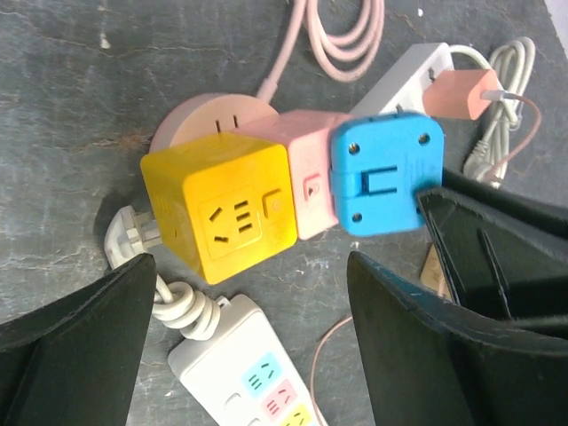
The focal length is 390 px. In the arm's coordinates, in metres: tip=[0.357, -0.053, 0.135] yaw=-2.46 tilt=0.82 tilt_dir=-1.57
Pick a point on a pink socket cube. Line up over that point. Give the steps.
Pink socket cube: pixel (307, 182)
Where the gripper would land: (203, 235)
Error right in the picture ≈ 0.061 m
Error up in the picture ≈ 0.018 m
Picture right, in the arm's axes = (cos(yaw), sin(yaw)) = (cos(-2.46), sin(-2.46)) = (-0.777, -0.630)
Picture up, in the arm's axes = (-sin(yaw), cos(yaw)) = (0.630, -0.777)
Move = error right × picture right + error up × picture up = 0.061 × (-0.777, -0.630) + 0.018 × (0.630, -0.777) = (-0.036, -0.052) m
New position = tip + move = (0.357, -0.053) + (-0.036, -0.052) = (0.321, -0.105) m
Length of the move = √((-0.036)² + (-0.052)²) = 0.063 m
Already lined up (within 0.02 m)? 0.063 ≥ 0.02, so no
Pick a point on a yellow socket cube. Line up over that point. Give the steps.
Yellow socket cube: pixel (223, 209)
Where the gripper would land: (203, 235)
Error right in the picture ≈ 0.010 m
Error up in the picture ≈ 0.011 m
Picture right, in the arm's axes = (cos(yaw), sin(yaw)) = (cos(-2.46), sin(-2.46)) = (-0.777, -0.630)
Picture up, in the arm's axes = (-sin(yaw), cos(yaw)) = (0.630, -0.777)
Move = error right × picture right + error up × picture up = 0.010 × (-0.777, -0.630) + 0.011 × (0.630, -0.777) = (-0.001, -0.015) m
New position = tip + move = (0.357, -0.053) + (-0.001, -0.015) = (0.356, -0.068) m
Length of the move = √((-0.001)² + (-0.015)²) = 0.015 m
Already lined up (within 0.02 m)? 0.015 < 0.02, so yes
